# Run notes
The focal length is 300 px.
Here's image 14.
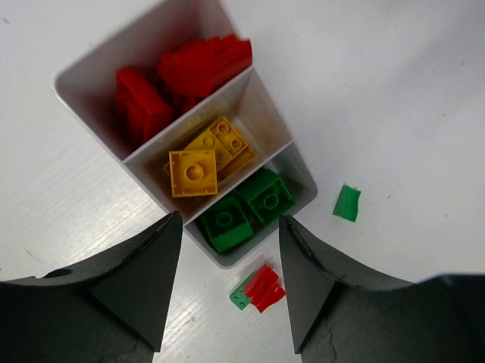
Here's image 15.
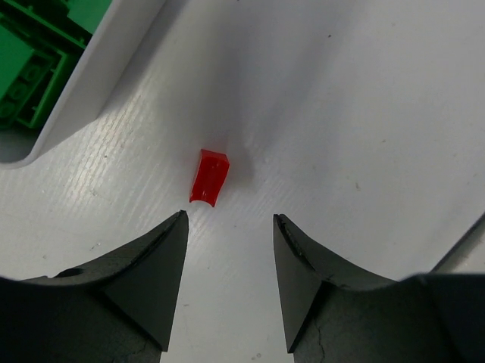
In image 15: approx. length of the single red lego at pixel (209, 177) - 1.3 inches
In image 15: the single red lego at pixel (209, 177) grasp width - 0.7 inches
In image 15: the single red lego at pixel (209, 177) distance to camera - 6.7 inches
